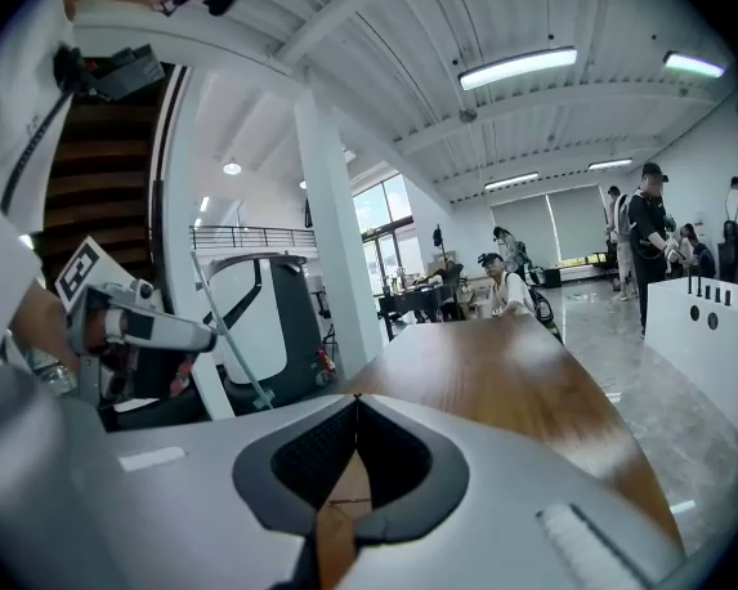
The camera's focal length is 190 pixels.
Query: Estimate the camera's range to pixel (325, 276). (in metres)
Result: 1.28
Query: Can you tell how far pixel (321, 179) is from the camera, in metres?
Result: 1.15
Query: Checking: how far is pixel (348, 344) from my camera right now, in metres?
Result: 1.26
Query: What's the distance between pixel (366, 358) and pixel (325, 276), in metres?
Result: 0.60
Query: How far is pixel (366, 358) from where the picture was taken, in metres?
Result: 1.19
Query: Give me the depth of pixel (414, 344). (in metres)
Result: 0.74
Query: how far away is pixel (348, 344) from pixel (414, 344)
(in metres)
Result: 0.62
